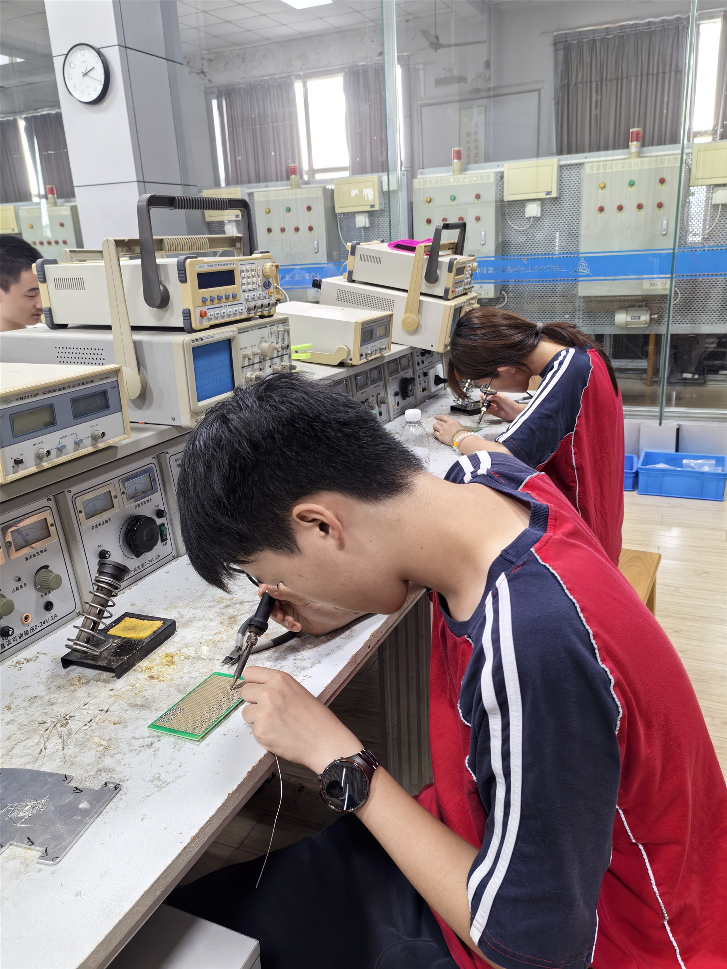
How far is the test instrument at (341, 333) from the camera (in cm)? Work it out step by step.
Edge pixels: (276, 313), (391, 326)
Actual span ~ 31.3 cm
Span in the image = sqrt((391 - 276)**2 + (326 - 313)**2) = 116 px
Focal length ~ 760 px
Depth = focal length * actual span / span in the image = 760 * 31.3 / 116 = 205.1 cm
